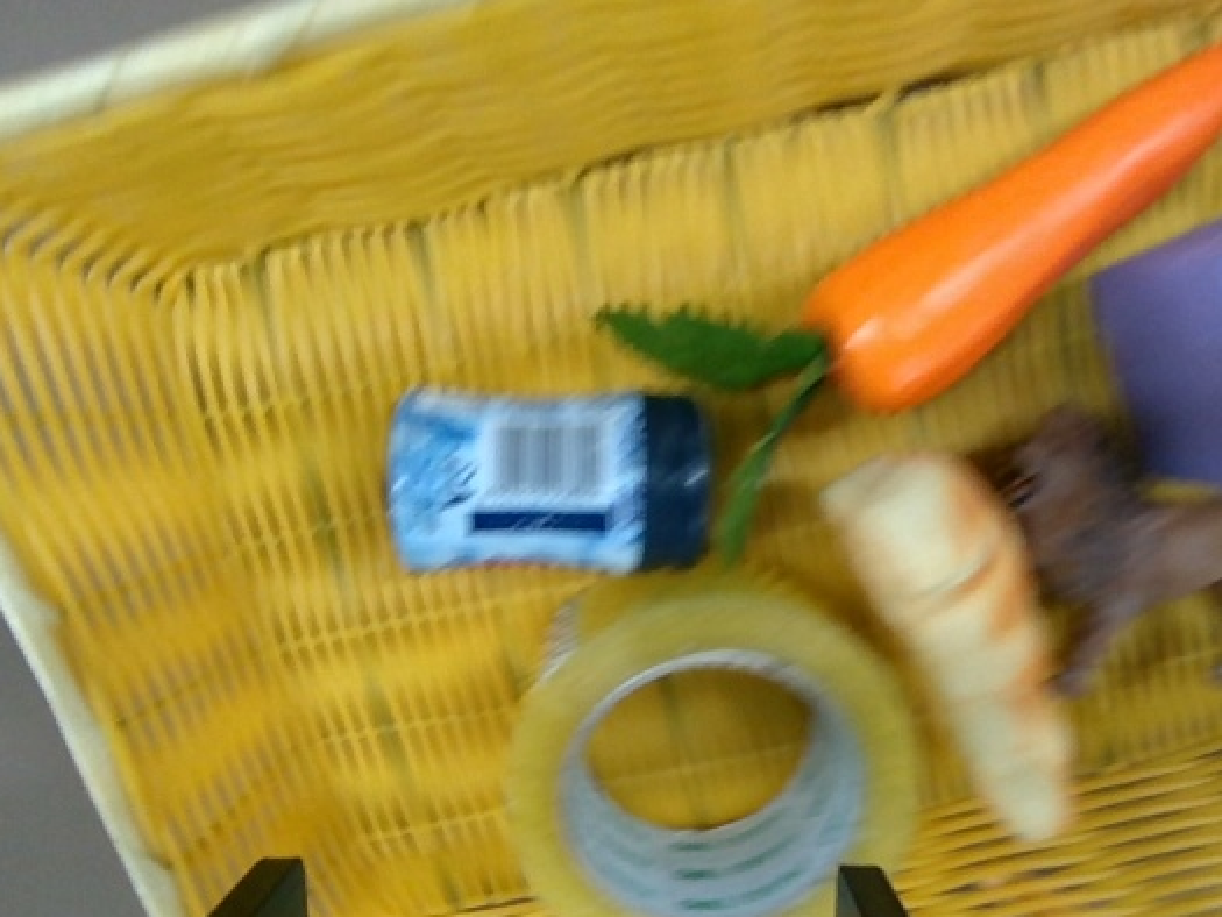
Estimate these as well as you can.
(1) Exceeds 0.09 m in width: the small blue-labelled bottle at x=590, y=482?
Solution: no
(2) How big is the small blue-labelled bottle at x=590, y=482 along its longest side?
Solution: 0.078 m
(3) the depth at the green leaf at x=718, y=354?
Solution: 0.236 m
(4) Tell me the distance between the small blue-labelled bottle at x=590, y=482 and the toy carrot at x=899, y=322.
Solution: 0.085 m
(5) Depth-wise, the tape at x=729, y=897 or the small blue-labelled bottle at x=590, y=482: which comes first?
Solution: the small blue-labelled bottle
